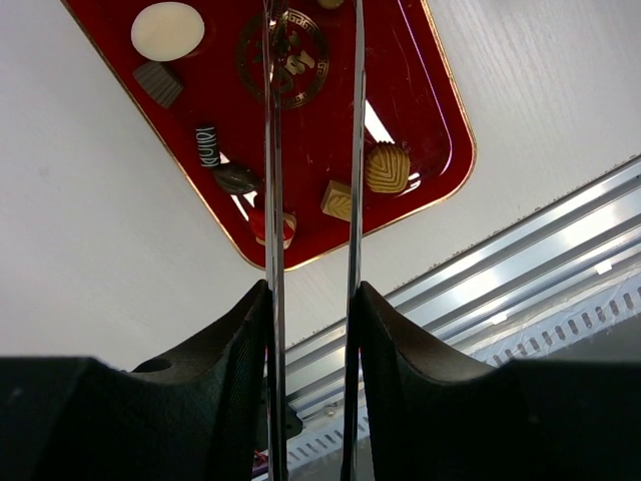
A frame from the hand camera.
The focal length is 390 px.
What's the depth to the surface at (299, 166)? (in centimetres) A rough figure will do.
That's 26 cm.
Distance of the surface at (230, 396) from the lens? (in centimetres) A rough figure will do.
Around 7 cm.
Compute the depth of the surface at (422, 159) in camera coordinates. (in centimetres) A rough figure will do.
The camera is 26 cm from the surface at (422, 159).
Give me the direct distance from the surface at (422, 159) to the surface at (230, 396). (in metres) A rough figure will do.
I get 0.22 m.
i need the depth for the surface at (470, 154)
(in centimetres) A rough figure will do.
Around 24 cm.
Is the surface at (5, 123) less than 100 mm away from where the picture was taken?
No.
